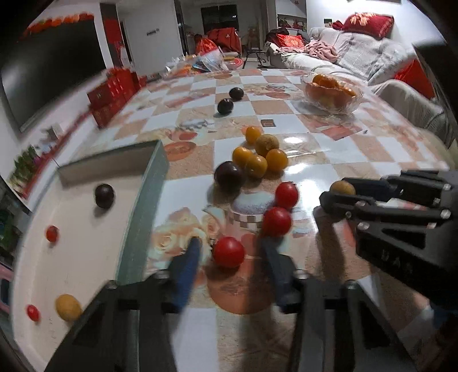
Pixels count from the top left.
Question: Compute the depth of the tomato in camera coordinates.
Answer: approximately 109 mm

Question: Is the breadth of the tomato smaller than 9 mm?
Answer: no

